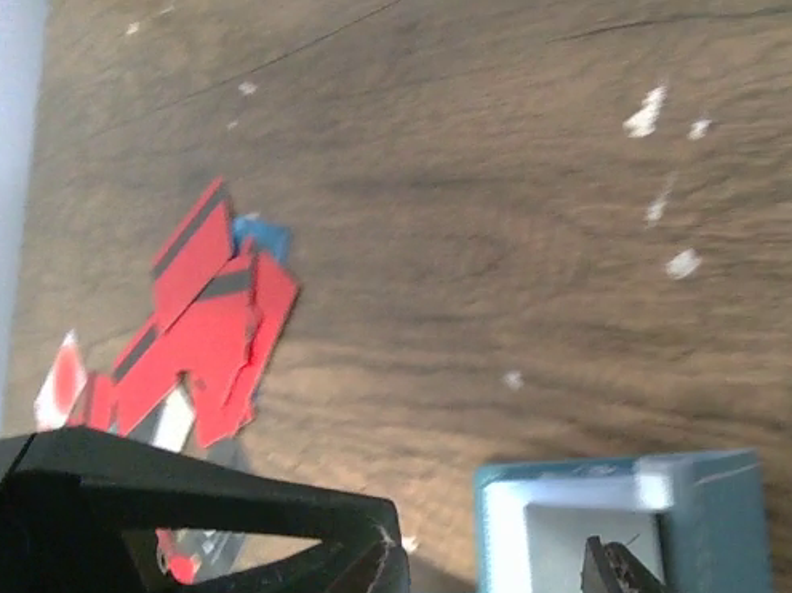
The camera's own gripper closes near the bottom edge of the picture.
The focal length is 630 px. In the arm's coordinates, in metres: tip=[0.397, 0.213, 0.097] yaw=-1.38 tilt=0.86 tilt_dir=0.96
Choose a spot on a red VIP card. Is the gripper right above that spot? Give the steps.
Red VIP card: at (194, 254)
Where the gripper would land: (653, 537)
Error right in the image ≈ -0.273 m
Error up in the image ≈ 0.122 m
Image right, in the arm's axes = (cos(yaw), sin(yaw)) = (cos(-1.38), sin(-1.38)) = (0.190, -0.982)
Image up, in the arm's axes = (-sin(yaw), cos(yaw)) = (0.982, 0.190)
Move = error right × image right + error up × image up = -0.273 × (0.190, -0.982) + 0.122 × (0.982, 0.190) = (0.068, 0.291) m
New position = tip + move = (0.397, 0.213) + (0.068, 0.291) = (0.465, 0.504) m
Distance to move = √(0.068² + 0.291²) = 0.299 m
Lined up (within 0.02 m)? 0.299 ≥ 0.02, so no
